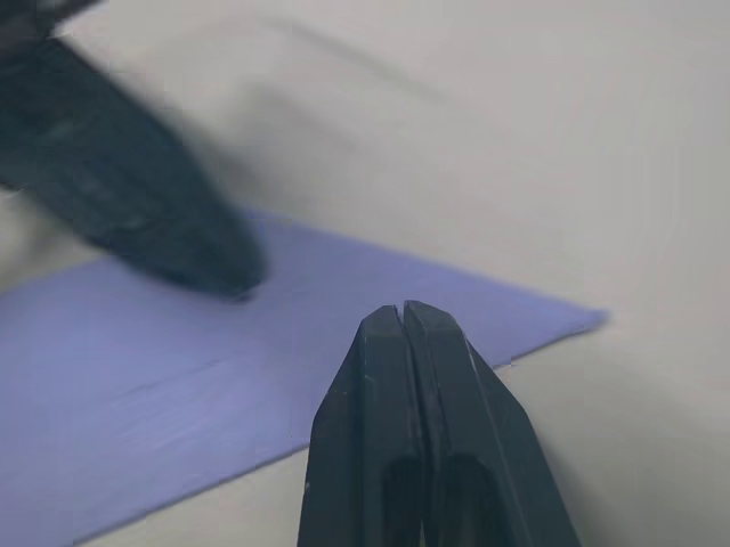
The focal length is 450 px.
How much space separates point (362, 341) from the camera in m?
0.07

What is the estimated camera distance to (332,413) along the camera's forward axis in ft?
0.21

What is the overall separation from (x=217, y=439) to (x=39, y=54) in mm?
96

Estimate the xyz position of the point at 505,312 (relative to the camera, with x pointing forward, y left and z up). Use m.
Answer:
(0.104, -0.033, -0.010)

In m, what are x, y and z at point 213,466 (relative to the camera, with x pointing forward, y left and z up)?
(0.093, 0.032, -0.041)

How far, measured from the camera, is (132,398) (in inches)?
4.07

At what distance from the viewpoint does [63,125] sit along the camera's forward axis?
3.88 inches

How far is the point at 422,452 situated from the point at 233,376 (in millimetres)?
57

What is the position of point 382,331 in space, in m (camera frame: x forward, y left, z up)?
(0.076, -0.003, -0.010)

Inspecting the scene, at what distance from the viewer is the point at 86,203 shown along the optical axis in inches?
3.80

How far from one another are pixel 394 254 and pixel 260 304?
0.04 metres

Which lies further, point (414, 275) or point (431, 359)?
point (414, 275)

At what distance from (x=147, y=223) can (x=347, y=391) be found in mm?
63

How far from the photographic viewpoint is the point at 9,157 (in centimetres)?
9.6

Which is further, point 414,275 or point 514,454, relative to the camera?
point 414,275

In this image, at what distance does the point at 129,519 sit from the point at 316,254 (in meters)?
0.07

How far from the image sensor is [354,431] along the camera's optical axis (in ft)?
0.20

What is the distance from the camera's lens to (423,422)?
0.207ft

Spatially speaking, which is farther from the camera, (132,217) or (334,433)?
(132,217)

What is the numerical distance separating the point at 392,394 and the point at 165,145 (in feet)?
0.27

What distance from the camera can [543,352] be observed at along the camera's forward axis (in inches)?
3.86
